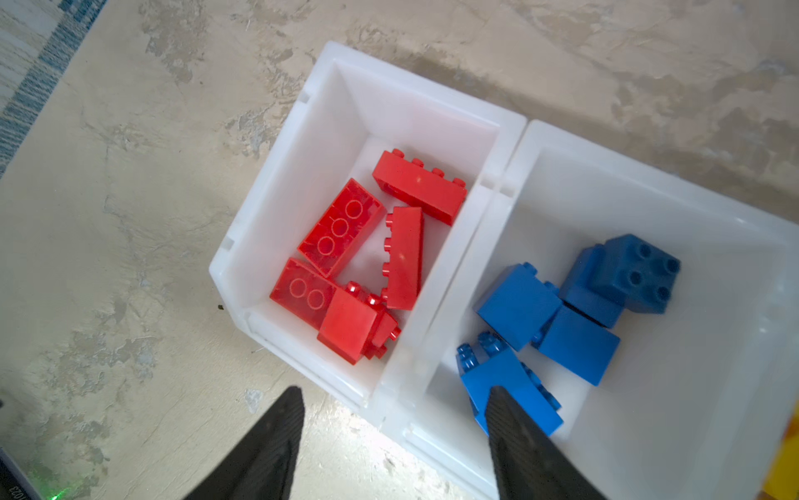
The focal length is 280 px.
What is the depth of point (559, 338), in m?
0.177
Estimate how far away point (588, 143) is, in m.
0.130
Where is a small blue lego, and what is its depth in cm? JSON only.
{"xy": [503, 372], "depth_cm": 15.1}
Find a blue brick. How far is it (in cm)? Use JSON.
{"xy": [520, 303], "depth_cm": 16.8}
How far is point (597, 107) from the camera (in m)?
0.209
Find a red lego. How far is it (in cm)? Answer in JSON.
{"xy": [348, 223], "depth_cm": 20.5}
